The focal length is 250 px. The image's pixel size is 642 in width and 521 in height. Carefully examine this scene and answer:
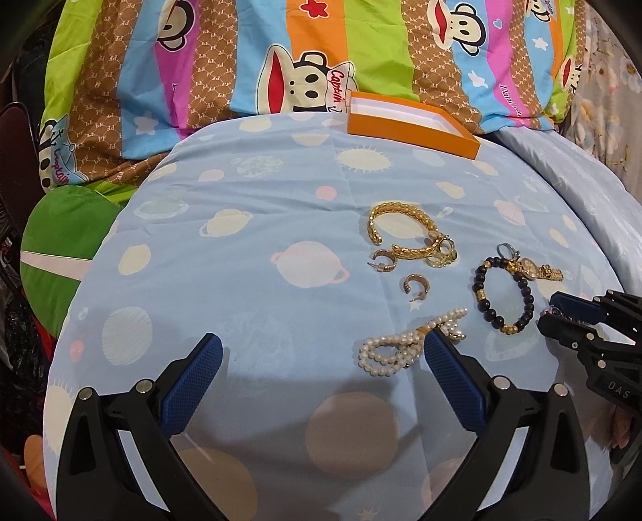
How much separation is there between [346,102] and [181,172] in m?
0.364

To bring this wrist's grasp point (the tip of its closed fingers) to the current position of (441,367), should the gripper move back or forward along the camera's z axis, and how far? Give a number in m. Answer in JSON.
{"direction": "back", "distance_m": 0.042}

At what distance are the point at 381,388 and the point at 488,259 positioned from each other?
0.440 ft

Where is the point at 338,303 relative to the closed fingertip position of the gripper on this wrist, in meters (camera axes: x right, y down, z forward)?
(0.011, -0.009, 0.016)

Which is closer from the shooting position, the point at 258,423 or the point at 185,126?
the point at 258,423

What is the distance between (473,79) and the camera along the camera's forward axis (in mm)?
411

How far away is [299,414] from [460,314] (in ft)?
0.336

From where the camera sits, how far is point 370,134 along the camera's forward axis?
31.1 cm

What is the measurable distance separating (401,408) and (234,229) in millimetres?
169

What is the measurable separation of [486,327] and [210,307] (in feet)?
0.590

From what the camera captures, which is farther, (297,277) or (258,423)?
(297,277)

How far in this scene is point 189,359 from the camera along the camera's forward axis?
3.23 inches

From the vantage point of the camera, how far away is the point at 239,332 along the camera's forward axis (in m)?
0.132

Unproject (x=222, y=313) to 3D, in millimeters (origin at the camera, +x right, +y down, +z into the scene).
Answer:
(-59, 32, 139)

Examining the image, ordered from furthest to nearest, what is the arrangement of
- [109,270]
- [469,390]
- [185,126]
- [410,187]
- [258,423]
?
[185,126]
[410,187]
[109,270]
[258,423]
[469,390]

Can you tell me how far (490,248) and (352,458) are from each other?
192mm

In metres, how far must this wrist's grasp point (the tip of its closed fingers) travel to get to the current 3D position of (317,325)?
0.007

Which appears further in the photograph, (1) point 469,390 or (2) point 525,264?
(2) point 525,264

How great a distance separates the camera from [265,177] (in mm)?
235

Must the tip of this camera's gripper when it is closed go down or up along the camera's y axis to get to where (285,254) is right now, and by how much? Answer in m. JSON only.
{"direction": "up", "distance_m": 0.039}

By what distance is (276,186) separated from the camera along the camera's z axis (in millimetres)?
223

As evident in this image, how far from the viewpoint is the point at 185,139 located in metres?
0.319

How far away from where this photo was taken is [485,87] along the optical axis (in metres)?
0.414

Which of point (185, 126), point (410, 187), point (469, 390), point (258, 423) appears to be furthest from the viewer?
point (185, 126)

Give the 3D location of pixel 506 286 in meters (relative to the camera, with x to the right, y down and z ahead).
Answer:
(0.145, 0.021, 0.153)

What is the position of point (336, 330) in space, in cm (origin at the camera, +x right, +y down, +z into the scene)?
(0.9, 3.9, 13.5)

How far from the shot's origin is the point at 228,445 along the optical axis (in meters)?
0.090
